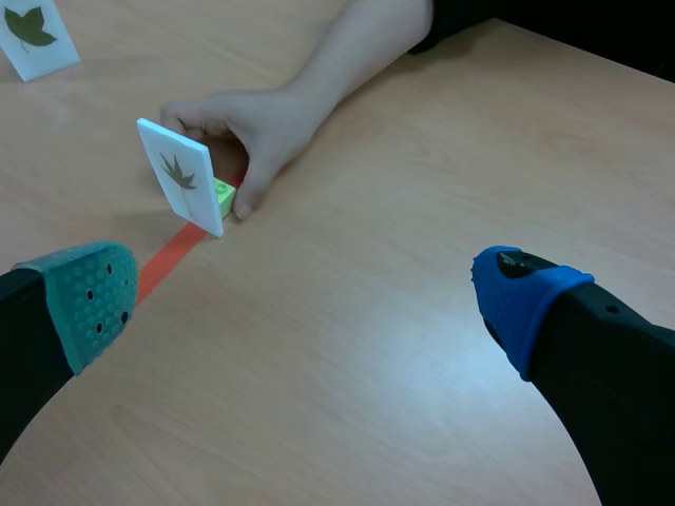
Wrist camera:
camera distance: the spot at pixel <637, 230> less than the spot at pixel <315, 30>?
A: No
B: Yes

B

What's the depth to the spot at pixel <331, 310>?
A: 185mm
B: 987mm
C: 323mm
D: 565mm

C

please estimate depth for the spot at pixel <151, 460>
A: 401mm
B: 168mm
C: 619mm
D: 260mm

D

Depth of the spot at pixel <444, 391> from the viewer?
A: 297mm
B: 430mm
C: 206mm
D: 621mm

A

